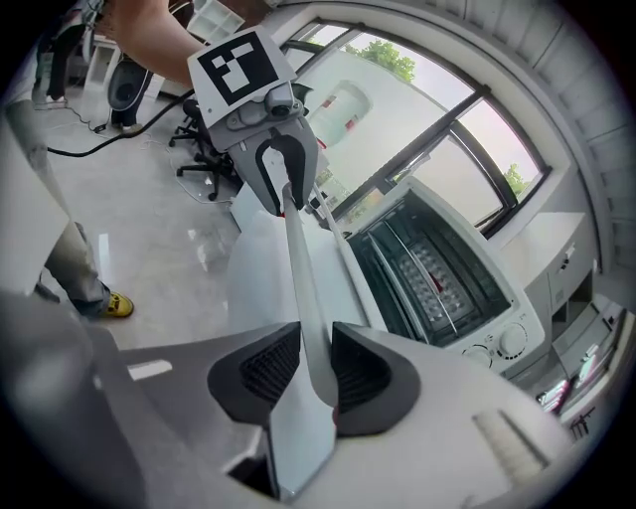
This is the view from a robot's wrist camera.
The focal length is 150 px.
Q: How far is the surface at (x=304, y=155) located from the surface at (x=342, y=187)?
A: 126.2 centimeters
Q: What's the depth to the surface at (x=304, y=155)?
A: 16.3 centimeters
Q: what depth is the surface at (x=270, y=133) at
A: 13.7 centimeters
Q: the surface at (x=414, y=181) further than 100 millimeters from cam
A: Yes
